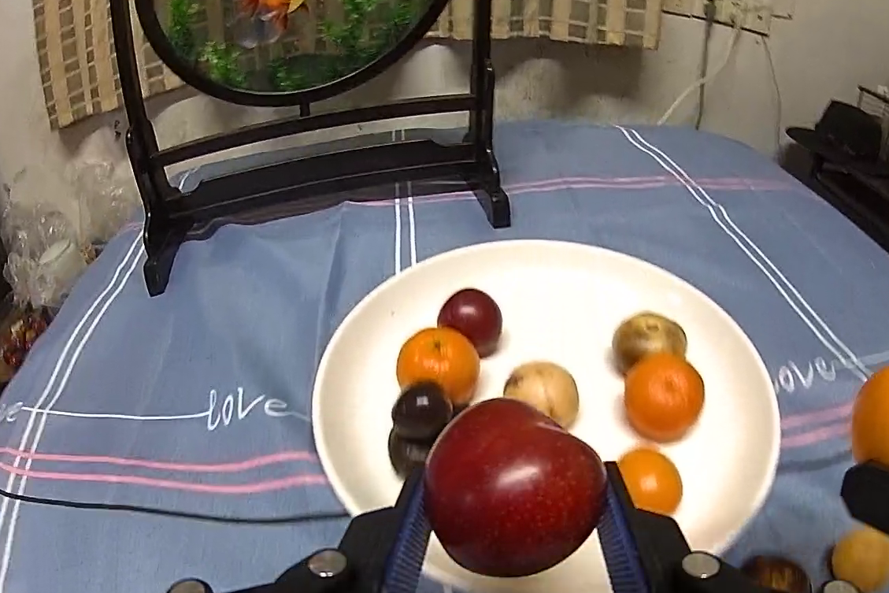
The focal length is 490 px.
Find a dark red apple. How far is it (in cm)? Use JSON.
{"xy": [513, 491], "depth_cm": 9.3}
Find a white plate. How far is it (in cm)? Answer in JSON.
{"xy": [561, 295], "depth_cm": 33.9}
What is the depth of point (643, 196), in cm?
46.9
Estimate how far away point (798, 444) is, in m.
0.26
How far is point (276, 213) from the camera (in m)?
0.45
